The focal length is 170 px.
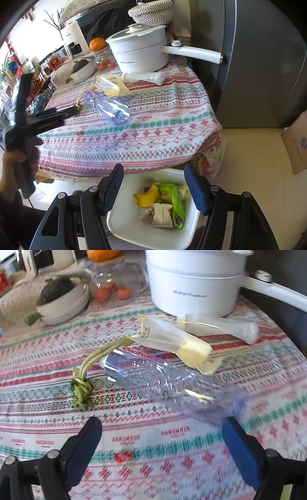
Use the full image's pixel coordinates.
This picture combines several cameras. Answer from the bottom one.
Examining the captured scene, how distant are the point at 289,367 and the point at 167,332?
0.26 metres

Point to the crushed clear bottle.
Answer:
(158, 377)

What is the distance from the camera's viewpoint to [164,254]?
9.30 inches

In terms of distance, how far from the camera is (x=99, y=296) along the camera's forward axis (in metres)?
0.40

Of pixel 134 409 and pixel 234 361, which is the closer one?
pixel 134 409

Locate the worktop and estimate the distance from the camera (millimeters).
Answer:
(168, 475), 187 millimeters

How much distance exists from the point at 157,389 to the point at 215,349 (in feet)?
0.49

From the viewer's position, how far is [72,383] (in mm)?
251

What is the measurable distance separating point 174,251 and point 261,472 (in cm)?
29.9

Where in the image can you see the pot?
(190,276)

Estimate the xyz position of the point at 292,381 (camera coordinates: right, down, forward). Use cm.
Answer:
(25.9, 1.2, 23.5)

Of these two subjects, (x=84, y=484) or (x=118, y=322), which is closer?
(x=84, y=484)

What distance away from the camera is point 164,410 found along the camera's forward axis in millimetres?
241

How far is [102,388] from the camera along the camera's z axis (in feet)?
0.88

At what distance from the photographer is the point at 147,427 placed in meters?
0.23

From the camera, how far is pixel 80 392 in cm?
24.4

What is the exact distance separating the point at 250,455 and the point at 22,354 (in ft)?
1.60

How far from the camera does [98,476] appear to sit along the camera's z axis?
18.8 cm

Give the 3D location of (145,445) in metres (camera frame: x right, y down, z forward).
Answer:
(-0.011, 0.095, 0.213)

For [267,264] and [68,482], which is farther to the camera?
[267,264]
